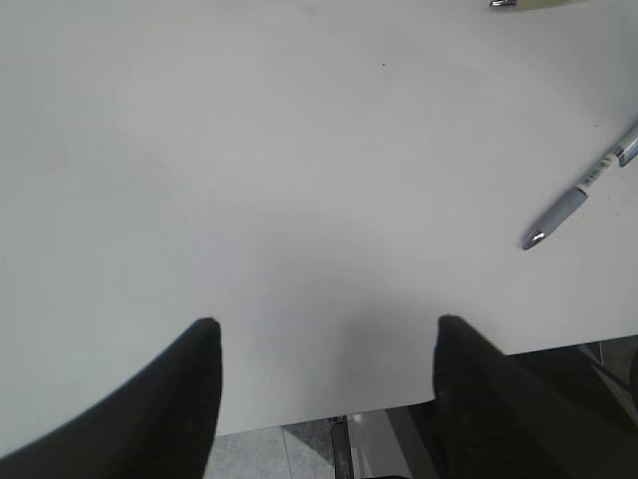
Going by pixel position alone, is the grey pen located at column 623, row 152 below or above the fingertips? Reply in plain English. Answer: In the photo, the grey pen located at column 623, row 152 is above the fingertips.
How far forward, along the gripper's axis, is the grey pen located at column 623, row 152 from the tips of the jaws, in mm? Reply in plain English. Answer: The remaining forward travel before the fingers are even with the grey pen located at column 623, row 152 is 240 mm.
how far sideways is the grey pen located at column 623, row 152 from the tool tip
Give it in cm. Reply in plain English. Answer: The side offset from the fingertips to the grey pen located at column 623, row 152 works out to 21 cm to the right.
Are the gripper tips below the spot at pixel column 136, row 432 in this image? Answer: No.
